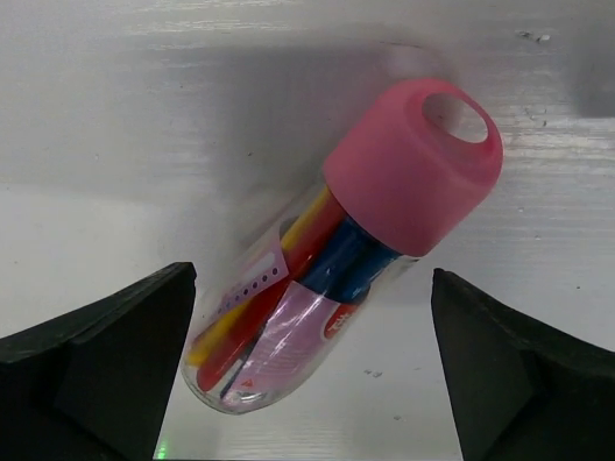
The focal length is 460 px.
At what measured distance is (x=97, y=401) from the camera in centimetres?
9.1

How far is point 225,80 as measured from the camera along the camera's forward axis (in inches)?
5.73

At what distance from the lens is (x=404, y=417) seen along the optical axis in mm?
243

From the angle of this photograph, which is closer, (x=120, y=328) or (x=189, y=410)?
(x=120, y=328)

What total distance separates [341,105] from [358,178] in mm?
36

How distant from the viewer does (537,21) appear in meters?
0.130

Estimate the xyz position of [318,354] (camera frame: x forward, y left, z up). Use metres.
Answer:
(0.159, -0.004, -0.043)

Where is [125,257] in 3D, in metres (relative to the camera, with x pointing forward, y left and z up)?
(0.189, 0.074, -0.011)

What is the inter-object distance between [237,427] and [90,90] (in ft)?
0.624

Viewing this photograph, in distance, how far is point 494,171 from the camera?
0.409ft

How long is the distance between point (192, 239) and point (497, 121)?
0.394 feet

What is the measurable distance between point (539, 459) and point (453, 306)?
0.164ft

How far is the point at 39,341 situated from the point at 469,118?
13.3 centimetres

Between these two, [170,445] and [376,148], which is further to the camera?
[170,445]

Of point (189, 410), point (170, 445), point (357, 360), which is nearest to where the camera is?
point (357, 360)

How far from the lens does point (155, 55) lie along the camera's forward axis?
5.60 inches

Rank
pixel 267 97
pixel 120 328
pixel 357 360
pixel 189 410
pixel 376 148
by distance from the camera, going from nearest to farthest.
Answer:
pixel 120 328 → pixel 376 148 → pixel 267 97 → pixel 357 360 → pixel 189 410

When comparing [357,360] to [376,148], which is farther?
[357,360]

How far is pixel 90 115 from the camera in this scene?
0.155 metres

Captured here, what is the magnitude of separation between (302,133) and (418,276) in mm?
78

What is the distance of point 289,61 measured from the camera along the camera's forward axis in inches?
5.55

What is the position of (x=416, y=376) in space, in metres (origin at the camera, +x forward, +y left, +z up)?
(0.223, -0.054, -0.072)

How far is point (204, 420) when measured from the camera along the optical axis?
253 millimetres
